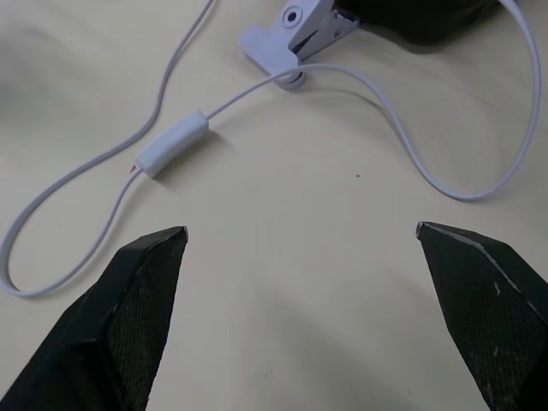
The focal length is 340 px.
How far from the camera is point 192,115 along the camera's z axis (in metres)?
0.237

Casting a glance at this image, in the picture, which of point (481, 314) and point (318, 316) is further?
point (318, 316)

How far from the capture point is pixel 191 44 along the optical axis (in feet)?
1.027

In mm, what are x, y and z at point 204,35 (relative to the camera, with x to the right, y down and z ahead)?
(-62, -161, 318)

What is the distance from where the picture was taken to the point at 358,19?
0.292 m

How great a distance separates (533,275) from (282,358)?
11.2cm

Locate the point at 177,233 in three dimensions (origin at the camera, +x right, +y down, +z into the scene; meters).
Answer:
(-0.026, 0.008, 0.095)

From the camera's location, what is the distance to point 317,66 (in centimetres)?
27.7

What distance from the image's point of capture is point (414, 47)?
28.3 centimetres

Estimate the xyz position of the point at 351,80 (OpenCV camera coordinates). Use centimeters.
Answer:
(6.6, -10.1, 27.2)

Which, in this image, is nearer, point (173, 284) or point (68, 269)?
point (173, 284)

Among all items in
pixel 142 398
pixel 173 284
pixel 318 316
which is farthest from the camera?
pixel 318 316

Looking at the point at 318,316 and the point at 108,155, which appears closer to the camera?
the point at 318,316

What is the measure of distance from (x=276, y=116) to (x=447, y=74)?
0.141 m

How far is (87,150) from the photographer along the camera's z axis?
0.262 m

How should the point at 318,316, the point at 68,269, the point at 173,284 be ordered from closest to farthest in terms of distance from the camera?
the point at 173,284 → the point at 318,316 → the point at 68,269

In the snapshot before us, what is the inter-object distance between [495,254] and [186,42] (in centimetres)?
32.0

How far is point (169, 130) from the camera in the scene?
0.762ft

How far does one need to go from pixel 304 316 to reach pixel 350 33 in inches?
9.90

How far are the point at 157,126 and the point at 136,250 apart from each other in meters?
0.214

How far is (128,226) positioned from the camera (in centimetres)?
22.6

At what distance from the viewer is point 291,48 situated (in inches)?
10.65

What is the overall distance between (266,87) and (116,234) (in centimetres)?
16.2
